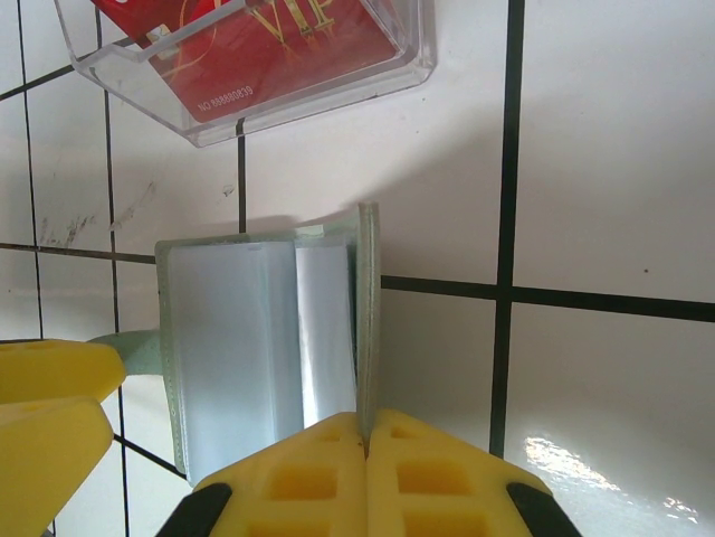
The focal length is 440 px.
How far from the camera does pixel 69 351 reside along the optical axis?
16.6 cm

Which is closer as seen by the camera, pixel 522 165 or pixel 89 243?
pixel 522 165

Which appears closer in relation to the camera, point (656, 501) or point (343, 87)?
point (656, 501)

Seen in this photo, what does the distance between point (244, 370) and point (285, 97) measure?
92mm

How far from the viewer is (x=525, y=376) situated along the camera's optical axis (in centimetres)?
11.1

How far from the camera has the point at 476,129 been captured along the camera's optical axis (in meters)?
0.114

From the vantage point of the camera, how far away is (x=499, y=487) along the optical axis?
0.061m

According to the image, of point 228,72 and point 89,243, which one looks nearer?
point 228,72

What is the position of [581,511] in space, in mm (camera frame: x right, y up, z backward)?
(55, -58, -106)

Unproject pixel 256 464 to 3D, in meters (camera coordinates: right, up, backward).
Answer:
(-0.016, -0.030, -0.069)

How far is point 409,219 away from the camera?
0.127m

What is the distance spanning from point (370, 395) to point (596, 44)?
9.1 centimetres

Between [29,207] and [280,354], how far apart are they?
244 millimetres

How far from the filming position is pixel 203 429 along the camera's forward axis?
0.166m

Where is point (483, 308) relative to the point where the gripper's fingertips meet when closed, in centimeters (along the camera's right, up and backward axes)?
(3.1, 2.5, -2.3)

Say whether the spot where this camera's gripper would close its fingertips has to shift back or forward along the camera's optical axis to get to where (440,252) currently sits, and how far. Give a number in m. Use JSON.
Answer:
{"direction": "forward", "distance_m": 0.029}

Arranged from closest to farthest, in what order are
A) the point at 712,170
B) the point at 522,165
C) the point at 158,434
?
1. the point at 712,170
2. the point at 522,165
3. the point at 158,434

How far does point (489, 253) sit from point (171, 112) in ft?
0.411

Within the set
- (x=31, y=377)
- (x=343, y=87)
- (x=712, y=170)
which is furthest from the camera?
(x=31, y=377)

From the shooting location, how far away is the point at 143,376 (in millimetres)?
218

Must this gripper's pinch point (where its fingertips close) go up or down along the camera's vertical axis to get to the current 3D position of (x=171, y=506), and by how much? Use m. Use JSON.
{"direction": "down", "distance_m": 0.080}

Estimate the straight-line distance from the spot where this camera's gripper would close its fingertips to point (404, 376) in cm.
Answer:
4.1

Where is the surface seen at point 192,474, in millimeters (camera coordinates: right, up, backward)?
(-65, -80, -173)

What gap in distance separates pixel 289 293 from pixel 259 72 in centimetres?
6.8

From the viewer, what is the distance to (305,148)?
0.147 meters

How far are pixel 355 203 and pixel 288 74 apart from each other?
0.142ft

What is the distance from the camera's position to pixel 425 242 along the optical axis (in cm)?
12.4
